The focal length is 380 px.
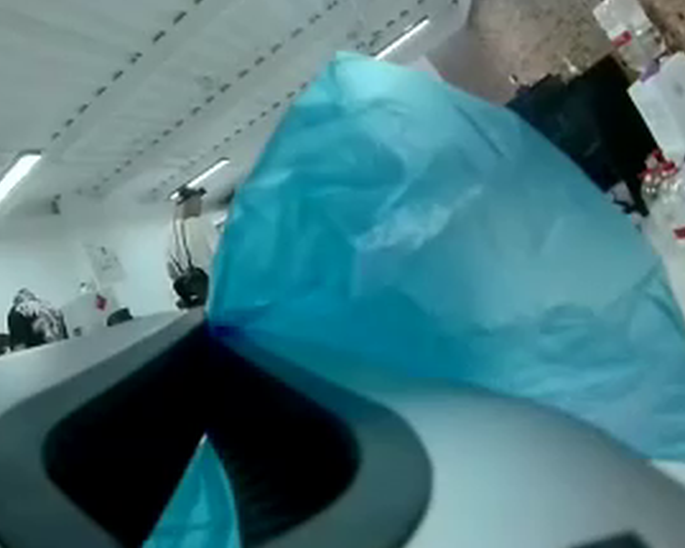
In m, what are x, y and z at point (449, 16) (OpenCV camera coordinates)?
(1.655, -3.211, 4.490)

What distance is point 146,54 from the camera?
2.230m

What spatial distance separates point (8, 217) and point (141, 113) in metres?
2.117

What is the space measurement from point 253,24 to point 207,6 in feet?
2.486

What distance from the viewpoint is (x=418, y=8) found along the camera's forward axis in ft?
13.940

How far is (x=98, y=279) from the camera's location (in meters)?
4.173

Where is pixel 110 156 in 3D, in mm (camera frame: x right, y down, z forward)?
(-2601, -1213, 3675)

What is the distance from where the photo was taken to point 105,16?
5.425 ft

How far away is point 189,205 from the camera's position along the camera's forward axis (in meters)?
2.745

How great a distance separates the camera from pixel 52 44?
1.587 m

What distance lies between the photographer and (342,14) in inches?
127.57

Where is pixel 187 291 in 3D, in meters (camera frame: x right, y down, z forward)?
(-1.079, 0.172, 2.670)

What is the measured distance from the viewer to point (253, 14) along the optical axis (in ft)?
8.383

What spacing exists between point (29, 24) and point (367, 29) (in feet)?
12.593

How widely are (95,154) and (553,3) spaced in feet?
14.978

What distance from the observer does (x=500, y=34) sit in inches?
153.70
